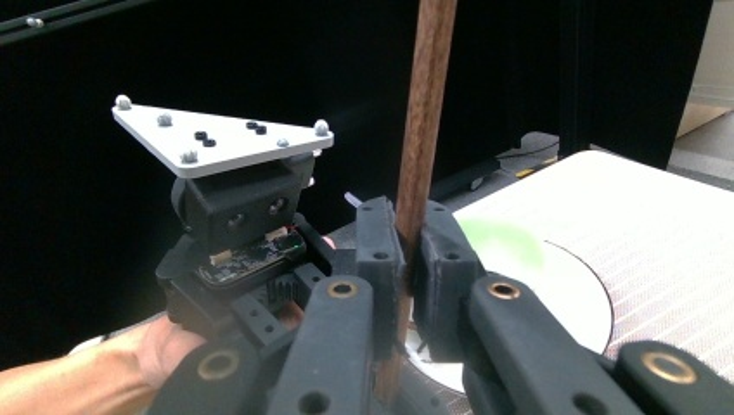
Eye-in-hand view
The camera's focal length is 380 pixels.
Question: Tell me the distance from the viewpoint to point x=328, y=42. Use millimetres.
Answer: Somewhere near 1099mm.

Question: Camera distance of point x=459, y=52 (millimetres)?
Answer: Looks like 1327mm.

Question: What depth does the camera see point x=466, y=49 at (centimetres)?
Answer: The depth is 133.2cm.

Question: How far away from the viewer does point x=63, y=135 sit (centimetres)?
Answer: That's 91.8cm.

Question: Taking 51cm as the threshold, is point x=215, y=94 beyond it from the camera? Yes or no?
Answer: Yes.

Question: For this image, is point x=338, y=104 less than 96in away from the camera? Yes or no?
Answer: Yes.

